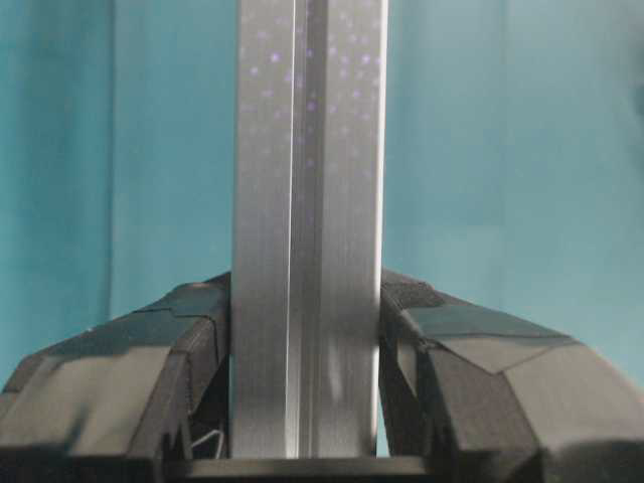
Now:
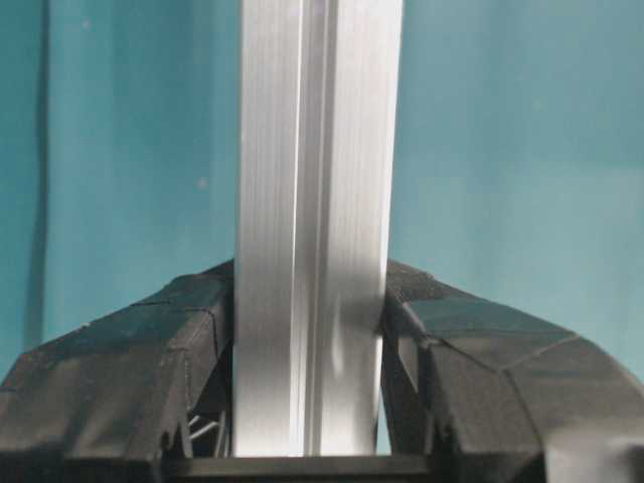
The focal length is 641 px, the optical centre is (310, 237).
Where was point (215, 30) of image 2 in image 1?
[225, 172]
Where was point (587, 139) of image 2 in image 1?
[462, 228]
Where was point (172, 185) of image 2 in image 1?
[199, 269]
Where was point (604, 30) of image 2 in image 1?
[465, 162]
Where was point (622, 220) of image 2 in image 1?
[490, 279]
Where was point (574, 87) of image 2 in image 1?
[450, 197]
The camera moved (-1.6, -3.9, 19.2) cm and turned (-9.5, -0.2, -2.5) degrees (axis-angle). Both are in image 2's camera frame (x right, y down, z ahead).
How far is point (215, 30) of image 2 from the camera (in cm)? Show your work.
Match in image 1: (225, 172)
Lens distortion: small
With the camera's turn undone = (225, 172) rotated by (9.5, 0.2, 2.5) degrees = (230, 58)
Shift in y = 58 − 30 = 28 px
Pixels from centre = 58 − 237 = -179 px
Depth = (focal length × move down − pixels from centre × move ahead) ÷ shift = (641 × (-3.9) − (-179) × 19.2) ÷ 28 = (-2499.9 − (-3436.8)) ÷ 28 = 936.9 ÷ 28 = 33.5 cm
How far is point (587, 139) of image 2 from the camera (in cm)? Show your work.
Match in image 1: (462, 228)
Lens distortion: small
With the camera's turn undone = (462, 228) rotated by (9.5, 0.2, 2.5) degrees = (469, 127)
Shift in x = 469 − 587 = -118 px
Pixels from centre = 469 − 310 = 159 px
Depth = (focal length × move right − pixels from centre × move ahead) ÷ shift = (641 × (-1.6) − 159 × 19.2) ÷ (-118) = (-1025.6 − 3052.8) ÷ (-118) = -4078.4 ÷ (-118) = 34.6 cm
